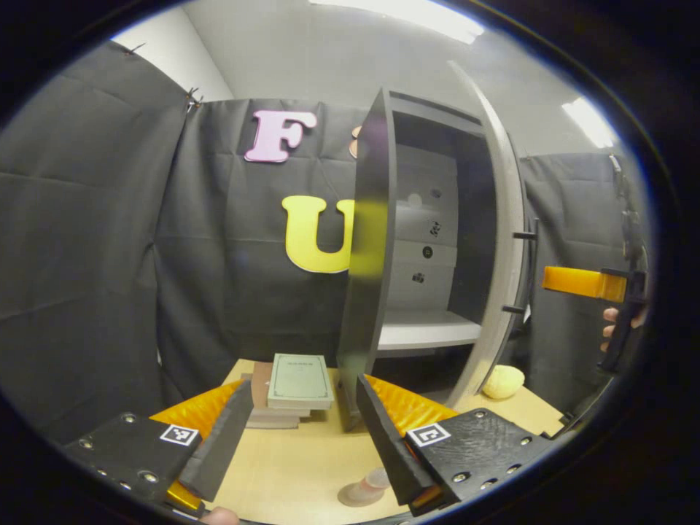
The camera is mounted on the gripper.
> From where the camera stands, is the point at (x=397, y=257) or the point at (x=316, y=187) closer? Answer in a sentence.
The point at (x=397, y=257) is closer to the camera.
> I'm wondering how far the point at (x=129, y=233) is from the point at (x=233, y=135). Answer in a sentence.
I get 62.7 cm.
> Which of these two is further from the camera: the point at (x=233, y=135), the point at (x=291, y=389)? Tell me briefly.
The point at (x=233, y=135), by depth.
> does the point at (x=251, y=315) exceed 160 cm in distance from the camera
no
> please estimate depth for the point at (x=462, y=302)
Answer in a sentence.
That's 72.4 cm.
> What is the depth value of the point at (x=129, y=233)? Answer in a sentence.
That's 50.7 cm.
